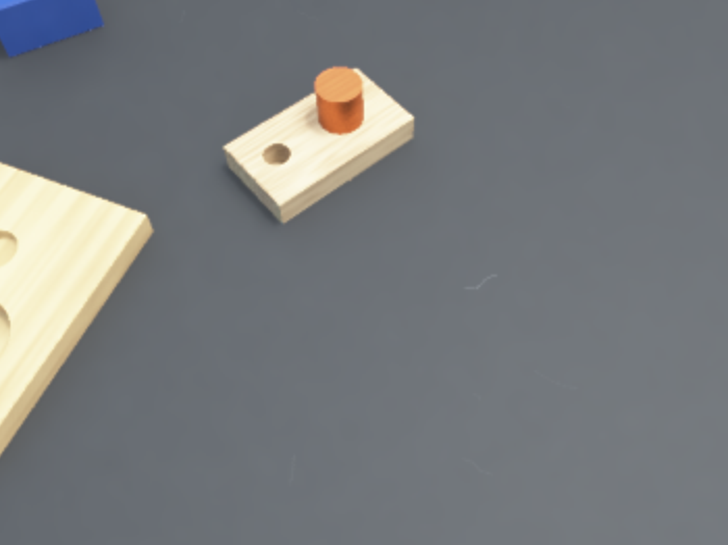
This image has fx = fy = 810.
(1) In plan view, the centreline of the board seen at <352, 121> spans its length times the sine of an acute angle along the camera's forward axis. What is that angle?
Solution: 40 degrees
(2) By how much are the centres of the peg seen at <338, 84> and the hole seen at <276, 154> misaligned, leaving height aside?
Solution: 3 cm
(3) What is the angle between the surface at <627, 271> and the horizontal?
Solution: 0 degrees
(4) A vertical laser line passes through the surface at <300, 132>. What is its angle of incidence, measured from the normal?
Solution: 0 degrees
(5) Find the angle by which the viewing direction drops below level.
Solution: 59 degrees
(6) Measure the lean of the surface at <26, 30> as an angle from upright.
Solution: 0 degrees
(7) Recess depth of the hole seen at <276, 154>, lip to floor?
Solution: 1 cm
